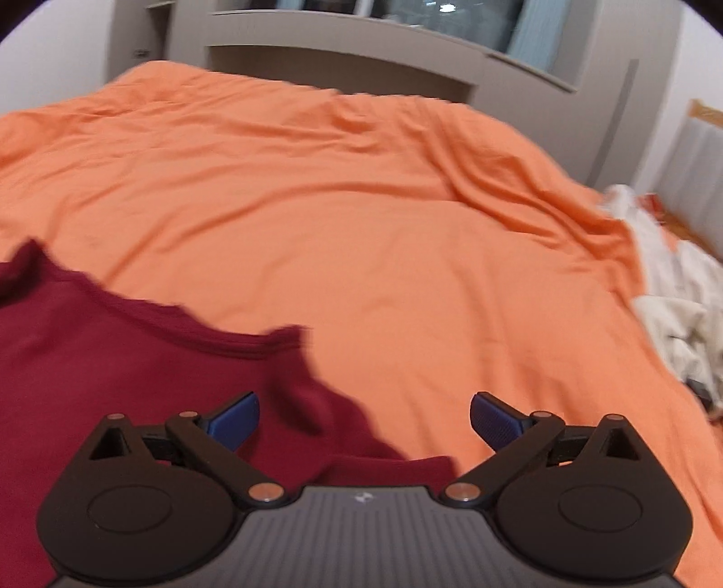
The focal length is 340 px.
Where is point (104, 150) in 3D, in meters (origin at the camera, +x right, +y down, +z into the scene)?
(-0.557, -0.350, 0.484)

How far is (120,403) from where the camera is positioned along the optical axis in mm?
159

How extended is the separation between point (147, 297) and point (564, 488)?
0.975 ft

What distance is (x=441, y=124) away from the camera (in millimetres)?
599

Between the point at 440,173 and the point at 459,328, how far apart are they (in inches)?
16.59

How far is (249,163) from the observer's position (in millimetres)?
479

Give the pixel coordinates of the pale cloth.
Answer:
[678,308]

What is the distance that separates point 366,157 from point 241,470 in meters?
0.62

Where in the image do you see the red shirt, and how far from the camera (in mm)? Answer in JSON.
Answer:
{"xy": [113, 362], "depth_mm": 179}

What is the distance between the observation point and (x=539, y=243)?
19.58 inches

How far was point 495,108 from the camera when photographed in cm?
126.9

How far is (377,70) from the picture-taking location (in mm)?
1335

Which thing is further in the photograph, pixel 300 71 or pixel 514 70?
pixel 300 71

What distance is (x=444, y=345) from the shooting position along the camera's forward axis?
0.904 ft

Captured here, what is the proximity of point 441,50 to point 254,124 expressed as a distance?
110.2 centimetres

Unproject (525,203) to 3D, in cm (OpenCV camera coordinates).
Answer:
(30.0, -20.9, 55.5)

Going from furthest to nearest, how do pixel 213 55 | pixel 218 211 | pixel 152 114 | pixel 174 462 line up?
pixel 213 55, pixel 152 114, pixel 218 211, pixel 174 462

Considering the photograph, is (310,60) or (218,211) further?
(310,60)

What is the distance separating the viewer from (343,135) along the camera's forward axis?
61.4 cm
